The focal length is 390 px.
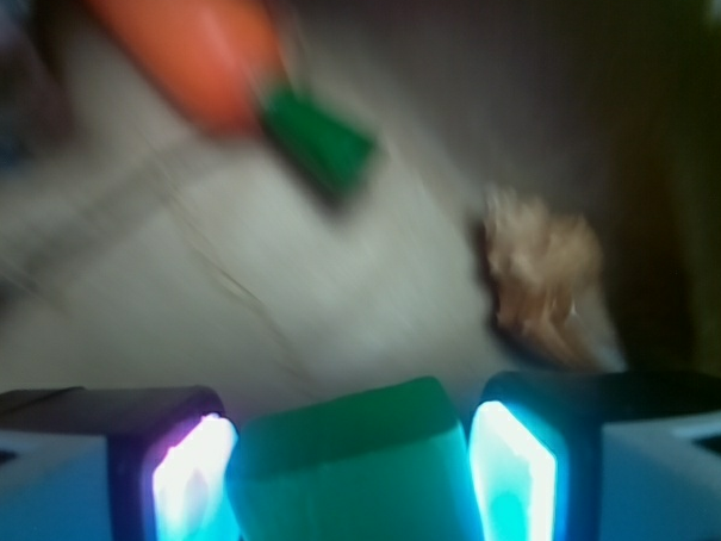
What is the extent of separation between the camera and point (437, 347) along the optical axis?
0.12 metres

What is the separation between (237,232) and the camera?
117 millimetres

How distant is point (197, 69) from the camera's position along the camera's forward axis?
9.5 centimetres

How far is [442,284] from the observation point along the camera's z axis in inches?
4.92

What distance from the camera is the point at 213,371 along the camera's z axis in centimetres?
11.5

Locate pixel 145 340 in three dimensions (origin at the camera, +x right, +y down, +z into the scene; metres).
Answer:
(-0.064, 0.021, 0.112)

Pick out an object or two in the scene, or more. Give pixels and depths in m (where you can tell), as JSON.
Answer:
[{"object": "toy carrot", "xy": [188, 48], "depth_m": 0.094}, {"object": "small crumpled tan scrap", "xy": [545, 268], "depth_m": 0.117}, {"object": "green block", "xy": [354, 471]}]

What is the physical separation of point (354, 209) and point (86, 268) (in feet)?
0.27

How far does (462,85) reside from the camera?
11.6 centimetres

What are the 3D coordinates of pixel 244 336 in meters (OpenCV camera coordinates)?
(-0.035, 0.020, 0.117)

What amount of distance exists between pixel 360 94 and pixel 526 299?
0.08 meters

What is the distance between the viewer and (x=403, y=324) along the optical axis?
123 millimetres

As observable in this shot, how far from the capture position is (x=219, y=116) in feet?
0.34

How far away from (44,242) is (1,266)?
0.01m
